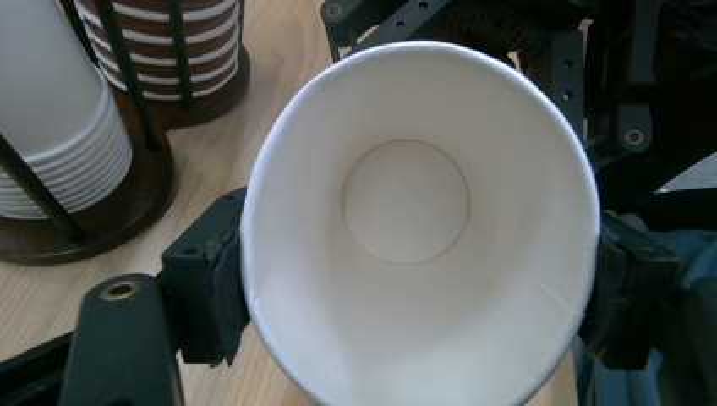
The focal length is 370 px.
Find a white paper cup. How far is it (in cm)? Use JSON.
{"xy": [420, 220], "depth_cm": 12.7}
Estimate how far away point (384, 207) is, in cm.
12.8
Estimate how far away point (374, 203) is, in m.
0.128
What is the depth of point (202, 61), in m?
0.219
